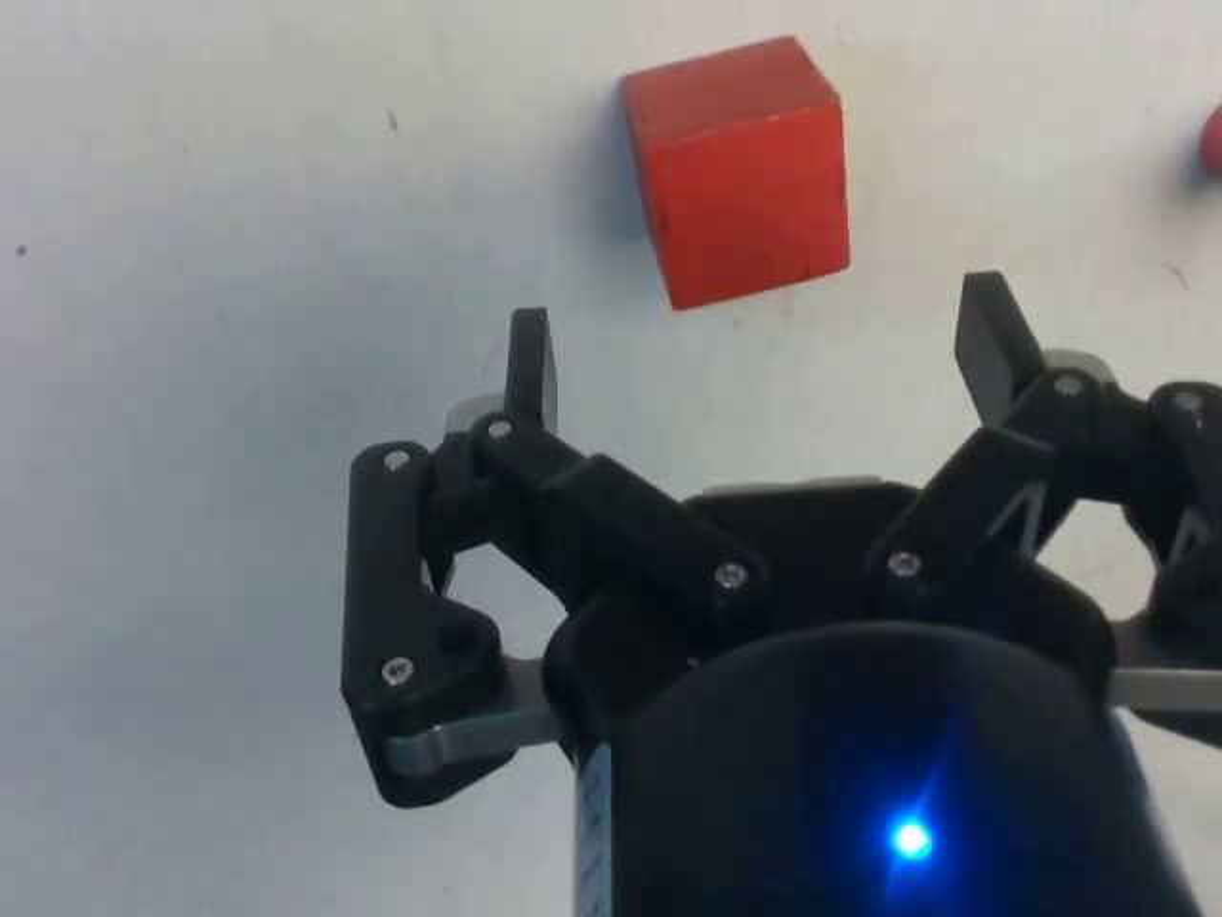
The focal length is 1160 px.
The estimated width of the cube is 5.1 cm.
The distance from the camera to the cube comes out to 28.7 cm.
